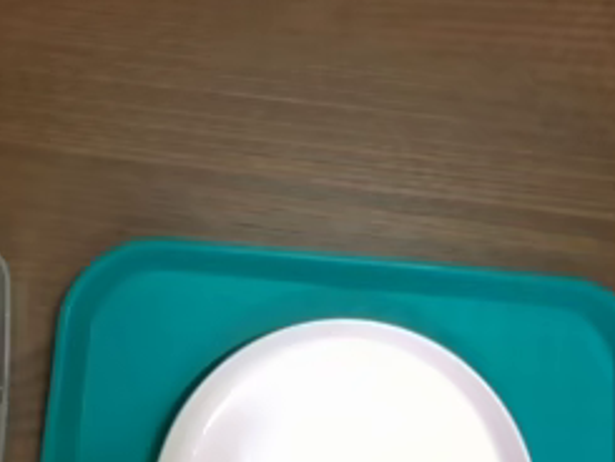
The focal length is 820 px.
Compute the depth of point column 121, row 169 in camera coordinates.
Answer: Approx. 16.5 inches
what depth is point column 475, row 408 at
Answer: Approx. 16.1 inches
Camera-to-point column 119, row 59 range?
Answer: Approx. 17.0 inches
